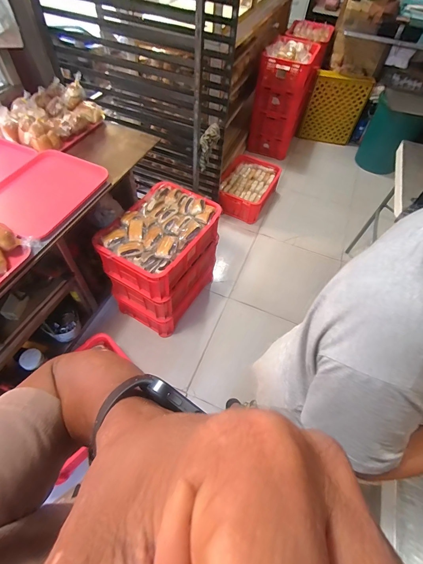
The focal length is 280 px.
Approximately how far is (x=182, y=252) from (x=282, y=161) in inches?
65.09

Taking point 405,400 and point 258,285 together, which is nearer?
point 405,400

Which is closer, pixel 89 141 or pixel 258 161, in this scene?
pixel 89 141

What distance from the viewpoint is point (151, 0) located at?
157.9 cm

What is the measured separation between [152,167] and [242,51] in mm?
965

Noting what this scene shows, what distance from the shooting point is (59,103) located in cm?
117.3

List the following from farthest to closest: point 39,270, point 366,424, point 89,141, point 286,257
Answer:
point 286,257, point 89,141, point 39,270, point 366,424

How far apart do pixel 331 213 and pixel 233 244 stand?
0.863 meters

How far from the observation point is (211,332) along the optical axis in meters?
1.541

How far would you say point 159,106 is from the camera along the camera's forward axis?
1637mm

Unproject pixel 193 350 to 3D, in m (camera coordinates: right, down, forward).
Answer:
(-0.093, 0.359, 1.488)

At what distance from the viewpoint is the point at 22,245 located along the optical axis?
0.853 meters

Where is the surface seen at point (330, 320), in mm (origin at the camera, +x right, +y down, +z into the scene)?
(163, 52, 388)

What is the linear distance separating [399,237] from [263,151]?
233.4 cm

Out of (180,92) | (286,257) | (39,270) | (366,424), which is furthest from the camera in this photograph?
(286,257)

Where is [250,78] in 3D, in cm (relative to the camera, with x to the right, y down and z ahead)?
(30.0, -158.8, 220.5)

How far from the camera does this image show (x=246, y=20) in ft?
5.562

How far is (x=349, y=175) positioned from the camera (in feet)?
7.836

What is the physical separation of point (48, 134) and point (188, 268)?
0.767 meters

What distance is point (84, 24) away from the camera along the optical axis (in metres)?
1.942

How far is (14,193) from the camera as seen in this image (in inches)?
40.28

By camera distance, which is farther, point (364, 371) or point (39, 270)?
point (39, 270)

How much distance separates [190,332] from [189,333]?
0.039 feet
